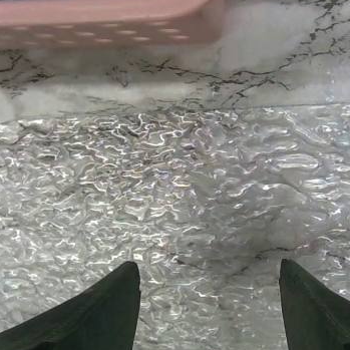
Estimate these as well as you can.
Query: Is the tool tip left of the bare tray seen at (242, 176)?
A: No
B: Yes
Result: B
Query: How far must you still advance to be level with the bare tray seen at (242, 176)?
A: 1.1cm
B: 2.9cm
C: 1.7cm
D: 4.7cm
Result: D
